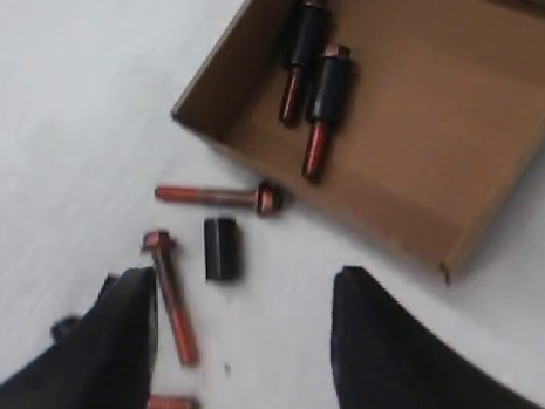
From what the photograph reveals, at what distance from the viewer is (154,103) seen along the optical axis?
0.342m

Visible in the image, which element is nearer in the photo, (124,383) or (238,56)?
(124,383)

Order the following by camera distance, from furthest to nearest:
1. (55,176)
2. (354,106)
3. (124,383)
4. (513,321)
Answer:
(55,176), (354,106), (513,321), (124,383)

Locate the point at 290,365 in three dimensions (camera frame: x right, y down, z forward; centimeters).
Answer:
(0.8, 7.7, 28.7)

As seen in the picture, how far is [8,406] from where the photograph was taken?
7.0cm

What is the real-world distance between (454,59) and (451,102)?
24 millimetres

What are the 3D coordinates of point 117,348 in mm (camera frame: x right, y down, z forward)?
(-23, 21, 87)

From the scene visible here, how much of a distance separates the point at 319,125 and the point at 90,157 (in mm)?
143

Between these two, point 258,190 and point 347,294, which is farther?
point 258,190

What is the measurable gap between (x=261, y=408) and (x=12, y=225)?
185 mm

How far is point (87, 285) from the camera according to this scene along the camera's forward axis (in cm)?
32.5

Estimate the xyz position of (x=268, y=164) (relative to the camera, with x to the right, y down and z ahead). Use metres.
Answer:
(-0.002, -0.022, 0.312)

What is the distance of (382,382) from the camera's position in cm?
8.7

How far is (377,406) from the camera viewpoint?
8.9cm

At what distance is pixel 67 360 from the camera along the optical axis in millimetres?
81

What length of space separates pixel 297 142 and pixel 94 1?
0.586ft

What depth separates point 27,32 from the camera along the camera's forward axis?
381mm

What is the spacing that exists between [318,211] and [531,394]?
0.399 ft

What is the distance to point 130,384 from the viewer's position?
0.095 metres

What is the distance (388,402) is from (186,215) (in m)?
0.245

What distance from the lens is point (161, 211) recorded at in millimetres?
324

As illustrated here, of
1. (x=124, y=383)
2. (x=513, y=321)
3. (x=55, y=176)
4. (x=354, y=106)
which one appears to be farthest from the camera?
(x=55, y=176)
